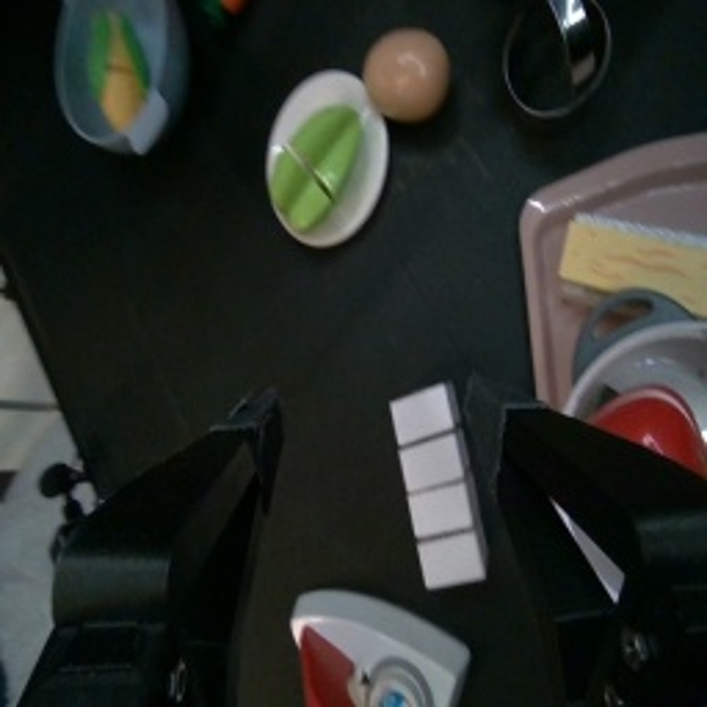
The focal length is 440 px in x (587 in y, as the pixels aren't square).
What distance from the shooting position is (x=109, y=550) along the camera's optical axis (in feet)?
0.233

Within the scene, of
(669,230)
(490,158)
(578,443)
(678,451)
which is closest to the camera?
(578,443)

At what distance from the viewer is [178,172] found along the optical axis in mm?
410

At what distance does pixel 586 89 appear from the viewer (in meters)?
0.265

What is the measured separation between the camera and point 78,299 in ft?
1.475

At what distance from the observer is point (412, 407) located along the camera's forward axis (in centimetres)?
28.1

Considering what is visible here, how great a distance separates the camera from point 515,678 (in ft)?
0.924

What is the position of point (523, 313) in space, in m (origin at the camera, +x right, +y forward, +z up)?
(0.113, 0.292, 0.019)

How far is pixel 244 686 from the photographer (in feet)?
1.161

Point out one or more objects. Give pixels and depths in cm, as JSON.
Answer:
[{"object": "red-and-white wedge", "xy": [388, 664], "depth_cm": 28.7}, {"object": "orange ball", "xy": [410, 73], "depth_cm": 30.2}, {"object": "white sushi roll", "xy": [443, 492], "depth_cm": 27.2}, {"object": "pink tray", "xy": [620, 200], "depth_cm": 27.5}]

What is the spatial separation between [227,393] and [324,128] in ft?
0.599

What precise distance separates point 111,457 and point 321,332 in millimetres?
240

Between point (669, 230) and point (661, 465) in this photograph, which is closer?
point (661, 465)

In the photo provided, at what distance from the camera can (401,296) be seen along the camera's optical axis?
324 mm

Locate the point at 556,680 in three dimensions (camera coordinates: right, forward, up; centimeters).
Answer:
(4.7, 10.0, -5.7)

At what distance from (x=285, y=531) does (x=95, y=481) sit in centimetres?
21.7

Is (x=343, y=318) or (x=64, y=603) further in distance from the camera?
(x=343, y=318)

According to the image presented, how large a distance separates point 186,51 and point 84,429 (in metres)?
0.294
